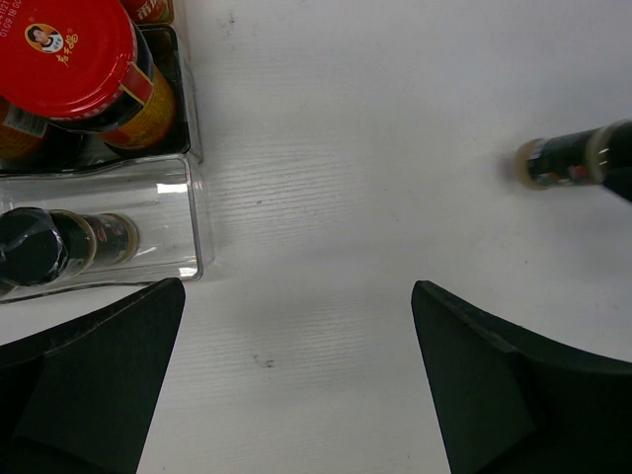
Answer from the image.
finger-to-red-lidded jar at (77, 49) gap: 5.5 in
